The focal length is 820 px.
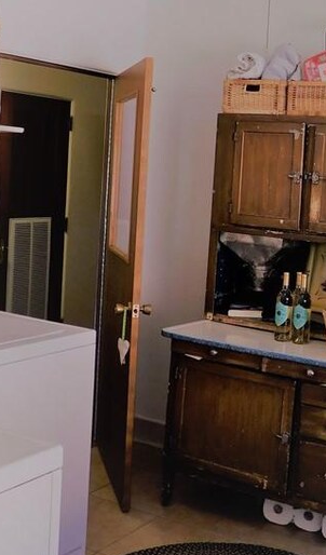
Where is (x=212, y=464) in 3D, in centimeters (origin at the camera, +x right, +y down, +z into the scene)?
(22, 81, 369)

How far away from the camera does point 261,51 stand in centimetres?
413

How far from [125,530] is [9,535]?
205 cm

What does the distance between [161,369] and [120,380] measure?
865mm

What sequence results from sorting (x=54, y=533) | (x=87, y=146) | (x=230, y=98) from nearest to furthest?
(x=54, y=533) → (x=230, y=98) → (x=87, y=146)

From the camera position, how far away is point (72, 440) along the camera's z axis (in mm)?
3124

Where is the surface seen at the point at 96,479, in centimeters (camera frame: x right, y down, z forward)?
(-32, 97, 411)

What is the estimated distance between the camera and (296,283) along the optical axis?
3777mm

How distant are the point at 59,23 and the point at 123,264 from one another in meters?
1.22

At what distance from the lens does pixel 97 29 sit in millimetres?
4154

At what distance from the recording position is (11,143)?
4.10 meters

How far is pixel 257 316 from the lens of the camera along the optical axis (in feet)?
13.0

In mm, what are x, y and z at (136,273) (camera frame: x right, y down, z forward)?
(-111, -19, 3513)

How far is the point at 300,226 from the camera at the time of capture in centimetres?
362

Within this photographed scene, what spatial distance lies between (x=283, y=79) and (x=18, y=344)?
174cm

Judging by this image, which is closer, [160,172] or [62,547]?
[62,547]

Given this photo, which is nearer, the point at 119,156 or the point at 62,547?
the point at 62,547

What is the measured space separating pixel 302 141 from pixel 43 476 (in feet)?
7.53

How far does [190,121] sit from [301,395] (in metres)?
1.73

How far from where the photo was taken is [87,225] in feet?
14.8

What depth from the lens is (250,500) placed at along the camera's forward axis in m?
3.95

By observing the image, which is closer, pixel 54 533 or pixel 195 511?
pixel 54 533

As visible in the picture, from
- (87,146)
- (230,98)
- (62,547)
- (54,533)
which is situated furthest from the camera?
(87,146)
